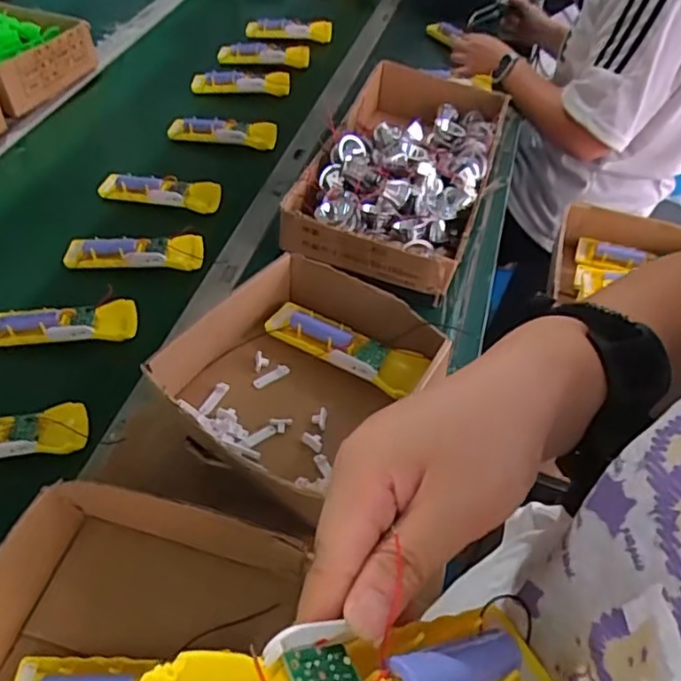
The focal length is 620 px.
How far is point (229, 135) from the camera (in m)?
0.968
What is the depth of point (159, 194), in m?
0.851
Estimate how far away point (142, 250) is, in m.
0.762
